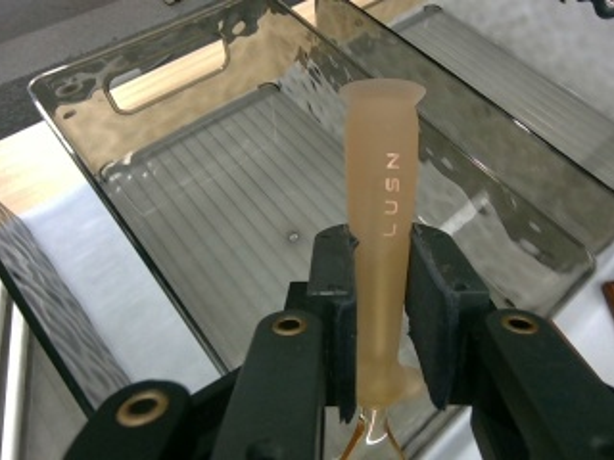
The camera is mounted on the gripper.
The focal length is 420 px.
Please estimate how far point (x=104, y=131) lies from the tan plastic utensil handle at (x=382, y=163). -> 0.254 meters
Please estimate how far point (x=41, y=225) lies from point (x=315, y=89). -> 0.199 meters
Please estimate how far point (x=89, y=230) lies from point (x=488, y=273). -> 0.249 meters
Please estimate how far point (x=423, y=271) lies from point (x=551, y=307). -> 0.127 meters
